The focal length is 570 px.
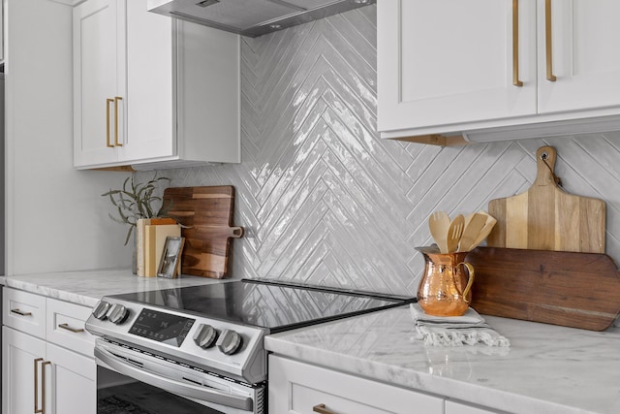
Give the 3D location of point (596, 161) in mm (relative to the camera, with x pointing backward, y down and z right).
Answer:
(-1495, -119, 746)

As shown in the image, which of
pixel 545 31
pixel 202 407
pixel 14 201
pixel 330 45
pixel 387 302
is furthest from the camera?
pixel 14 201

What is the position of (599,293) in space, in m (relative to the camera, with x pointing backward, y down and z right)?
(-1.43, 0.21, 0.72)

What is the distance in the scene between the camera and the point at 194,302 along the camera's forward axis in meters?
1.84

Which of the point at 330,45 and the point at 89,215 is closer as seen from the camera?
the point at 330,45

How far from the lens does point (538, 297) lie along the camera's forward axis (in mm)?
1532

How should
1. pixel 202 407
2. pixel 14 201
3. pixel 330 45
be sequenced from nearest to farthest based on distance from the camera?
pixel 202 407
pixel 330 45
pixel 14 201

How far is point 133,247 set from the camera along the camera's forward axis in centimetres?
317

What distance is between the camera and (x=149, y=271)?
2.62 metres

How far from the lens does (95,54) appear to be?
2732 mm

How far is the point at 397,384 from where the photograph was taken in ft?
3.74

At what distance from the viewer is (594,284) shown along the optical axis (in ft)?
4.72

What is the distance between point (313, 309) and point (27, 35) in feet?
6.75

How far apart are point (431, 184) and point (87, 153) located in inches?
69.6

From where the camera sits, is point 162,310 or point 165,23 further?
point 165,23

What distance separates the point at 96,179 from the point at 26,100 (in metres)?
0.51

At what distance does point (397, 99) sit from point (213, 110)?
3.70ft

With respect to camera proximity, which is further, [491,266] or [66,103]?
[66,103]

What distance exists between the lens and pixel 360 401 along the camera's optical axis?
120 cm

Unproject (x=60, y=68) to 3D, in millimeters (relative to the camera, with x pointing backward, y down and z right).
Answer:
(-2865, -692, -1246)

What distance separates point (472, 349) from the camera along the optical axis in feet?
4.08

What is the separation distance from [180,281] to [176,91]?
0.80 metres

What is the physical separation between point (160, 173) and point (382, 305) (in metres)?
1.69
